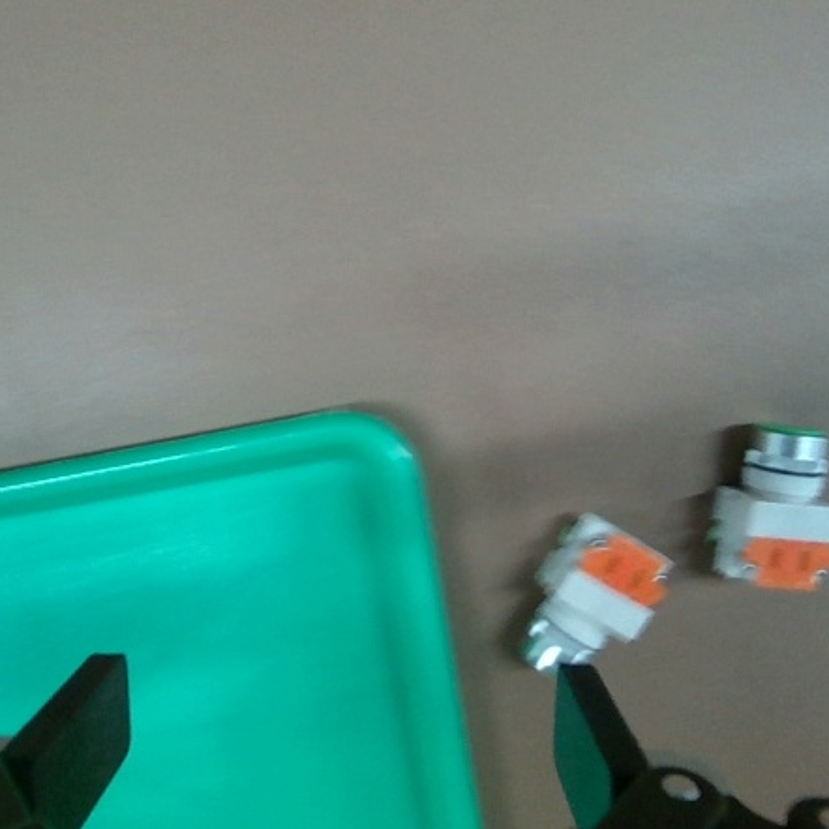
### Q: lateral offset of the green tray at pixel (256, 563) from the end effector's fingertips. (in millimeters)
About 45 millimeters left.

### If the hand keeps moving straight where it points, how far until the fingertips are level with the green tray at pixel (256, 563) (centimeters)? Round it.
Estimated 14 centimeters.

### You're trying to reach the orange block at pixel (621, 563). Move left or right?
It's right for the orange block at pixel (621, 563).

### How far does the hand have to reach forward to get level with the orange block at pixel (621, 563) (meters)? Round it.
0.12 meters more.

